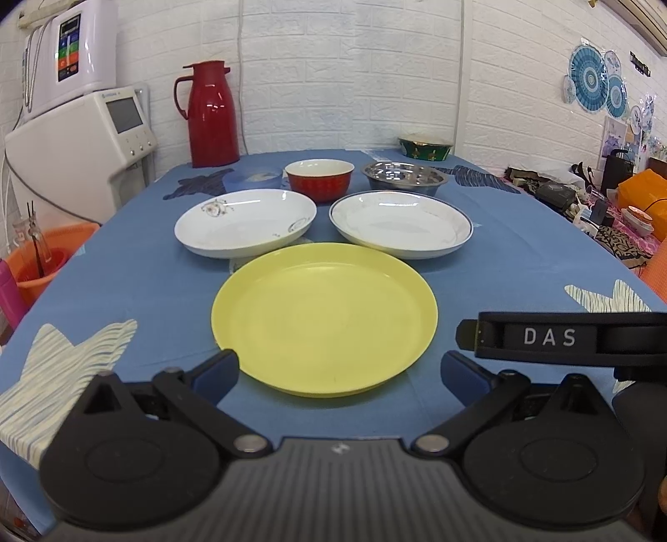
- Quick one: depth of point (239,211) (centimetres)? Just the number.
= 42.1
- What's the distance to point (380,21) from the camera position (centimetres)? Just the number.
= 67.3
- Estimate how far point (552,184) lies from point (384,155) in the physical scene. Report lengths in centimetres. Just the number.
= 56.8
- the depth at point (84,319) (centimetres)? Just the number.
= 23.5
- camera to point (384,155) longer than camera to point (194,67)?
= yes
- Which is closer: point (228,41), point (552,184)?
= point (228,41)
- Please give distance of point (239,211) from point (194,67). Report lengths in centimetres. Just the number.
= 53.1
